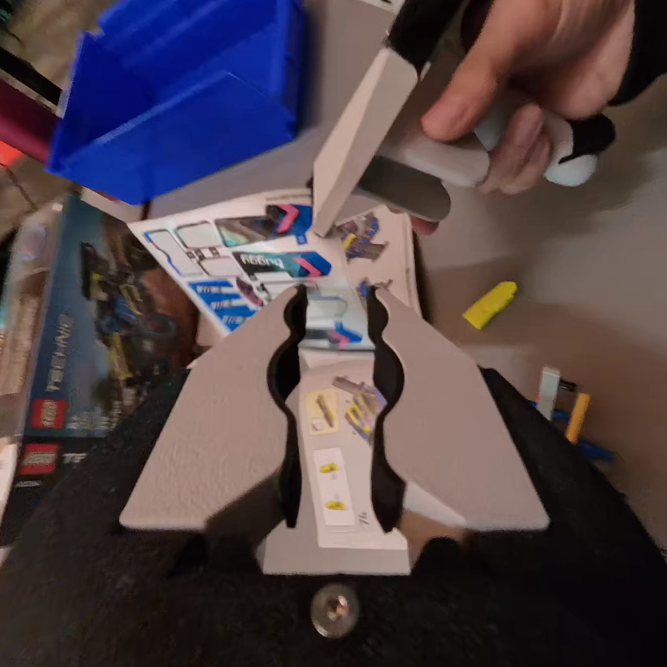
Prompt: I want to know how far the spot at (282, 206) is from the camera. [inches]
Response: 5.5in

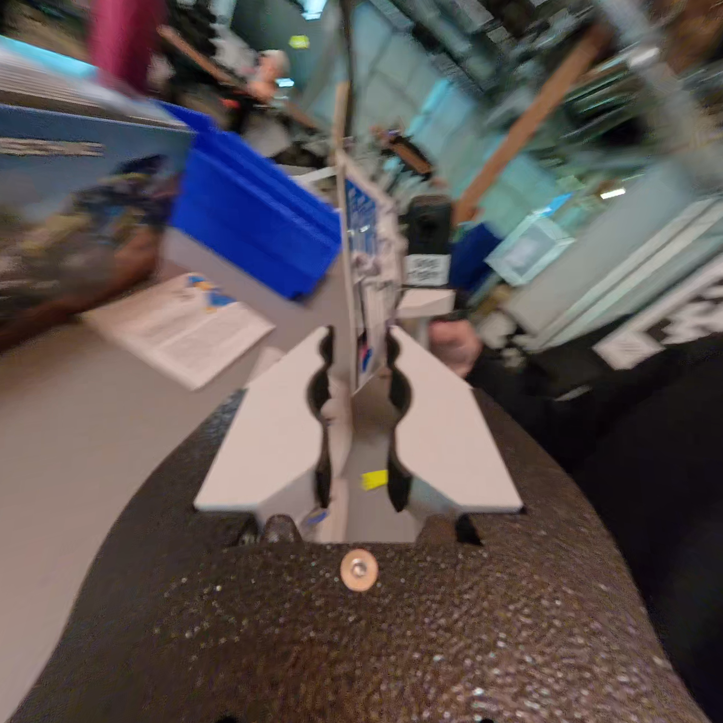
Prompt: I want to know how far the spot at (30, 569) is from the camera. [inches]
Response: 5.4in

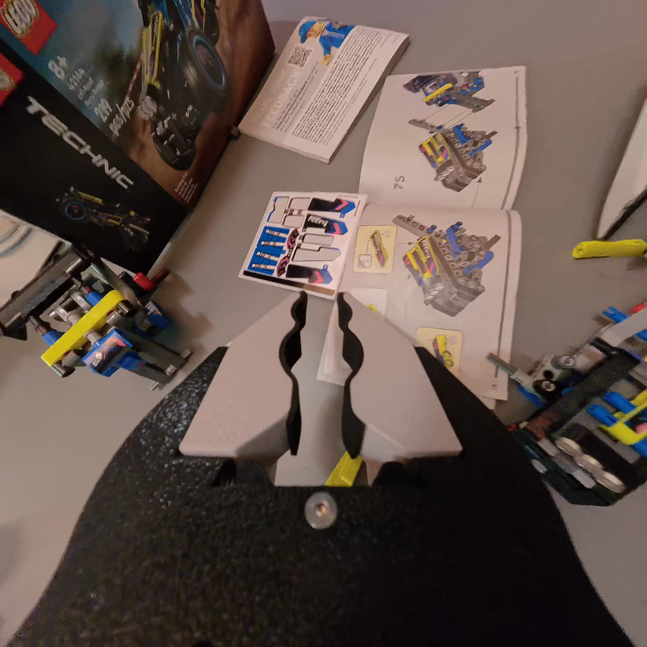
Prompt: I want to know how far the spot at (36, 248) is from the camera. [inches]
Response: 10.6in

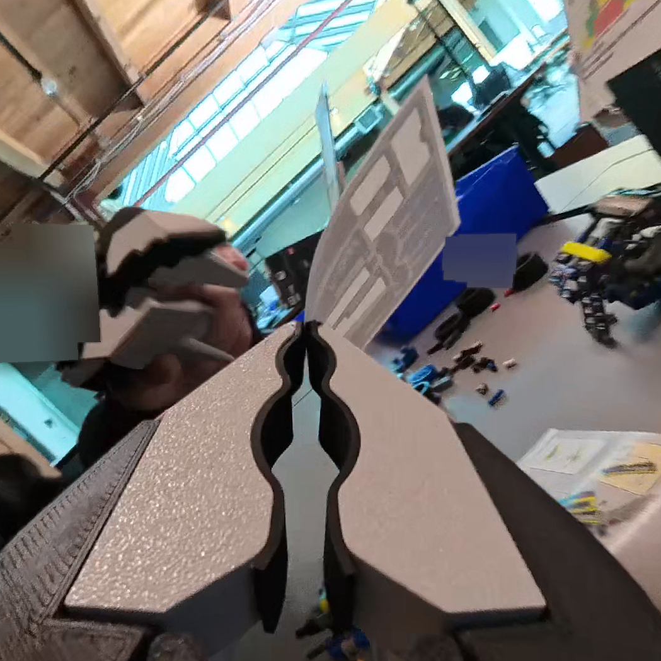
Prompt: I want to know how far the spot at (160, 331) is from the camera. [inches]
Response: 7.9in

